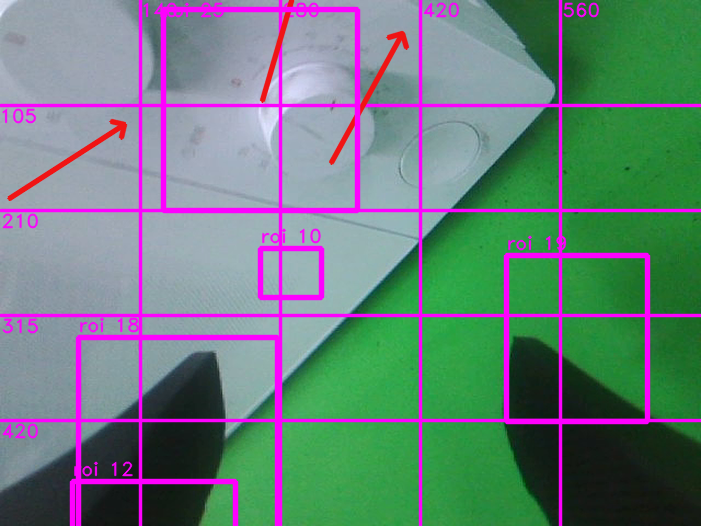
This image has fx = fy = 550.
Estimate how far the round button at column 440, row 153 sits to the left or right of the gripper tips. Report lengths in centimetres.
right 3.9 centimeters
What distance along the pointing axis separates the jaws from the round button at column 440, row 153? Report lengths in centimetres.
about 12.0 centimeters
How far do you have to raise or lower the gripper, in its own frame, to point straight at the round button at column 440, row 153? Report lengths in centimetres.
up 2.6 centimeters
